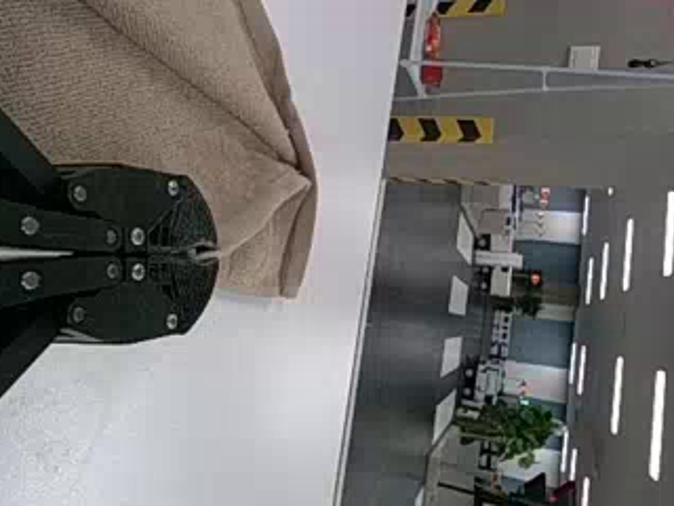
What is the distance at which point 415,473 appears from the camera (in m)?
5.332

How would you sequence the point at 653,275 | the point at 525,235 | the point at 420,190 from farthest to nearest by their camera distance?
the point at 525,235, the point at 653,275, the point at 420,190

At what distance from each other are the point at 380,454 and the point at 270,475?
3763 millimetres

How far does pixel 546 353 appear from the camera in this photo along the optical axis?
43.772 ft

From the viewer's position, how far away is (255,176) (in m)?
0.349

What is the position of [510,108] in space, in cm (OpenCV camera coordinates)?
(79.6, -66.2, 203.3)

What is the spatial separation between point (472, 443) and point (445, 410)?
7.416 ft

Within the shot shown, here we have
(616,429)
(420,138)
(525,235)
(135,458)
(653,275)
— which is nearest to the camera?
(135,458)

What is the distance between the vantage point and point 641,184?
235.7cm

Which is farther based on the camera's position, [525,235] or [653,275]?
[525,235]

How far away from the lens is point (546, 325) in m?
13.379

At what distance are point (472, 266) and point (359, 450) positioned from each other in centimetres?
595.6

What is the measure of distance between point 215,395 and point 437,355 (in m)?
5.900

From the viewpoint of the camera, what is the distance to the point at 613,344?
26.057 feet

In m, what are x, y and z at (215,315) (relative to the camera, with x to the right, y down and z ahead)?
(-0.088, 0.045, 0.341)

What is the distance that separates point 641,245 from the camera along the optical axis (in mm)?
6851

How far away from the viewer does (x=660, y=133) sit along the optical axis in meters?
1.790

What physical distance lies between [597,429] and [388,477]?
660.9cm

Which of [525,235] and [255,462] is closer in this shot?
[255,462]

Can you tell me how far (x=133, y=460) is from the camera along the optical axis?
284 mm

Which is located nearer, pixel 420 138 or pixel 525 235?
pixel 420 138

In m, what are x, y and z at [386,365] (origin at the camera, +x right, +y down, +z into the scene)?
(0.417, 0.940, 3.801)

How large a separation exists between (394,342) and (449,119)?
231.9cm
